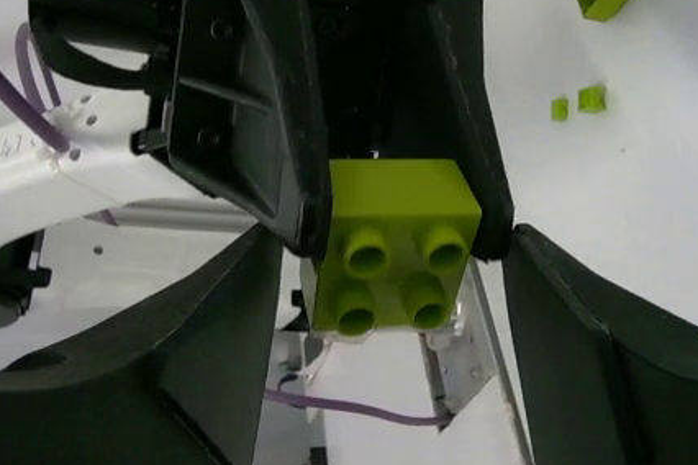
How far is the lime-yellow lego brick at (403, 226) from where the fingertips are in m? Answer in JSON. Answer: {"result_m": 0.025}
